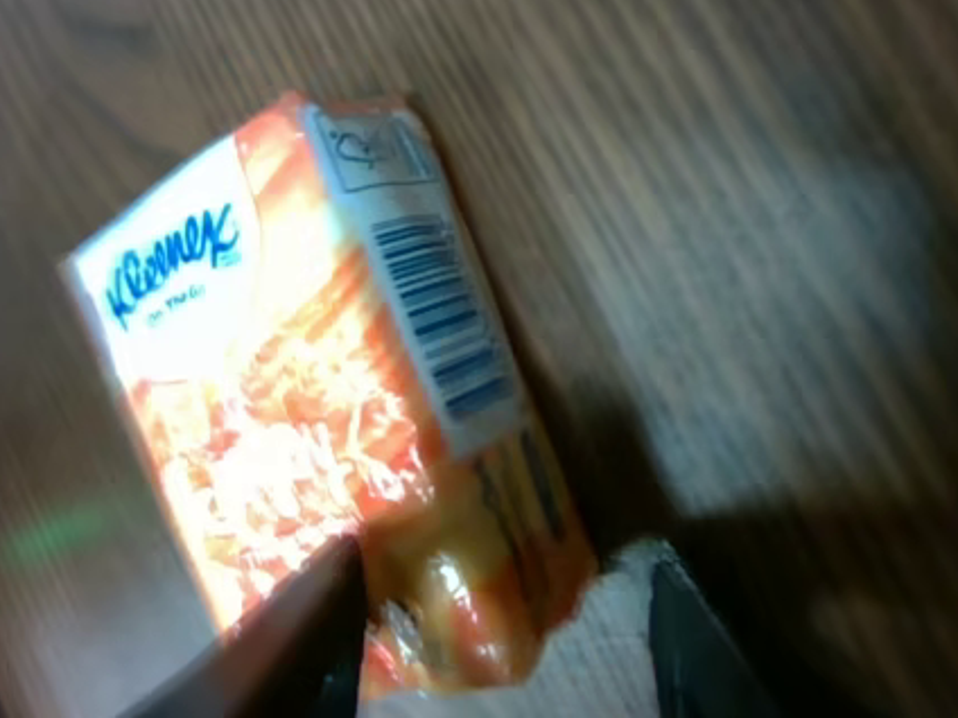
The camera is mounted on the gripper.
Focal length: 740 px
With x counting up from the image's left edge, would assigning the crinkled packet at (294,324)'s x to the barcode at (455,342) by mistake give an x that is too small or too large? too small
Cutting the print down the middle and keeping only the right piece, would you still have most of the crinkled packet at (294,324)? no
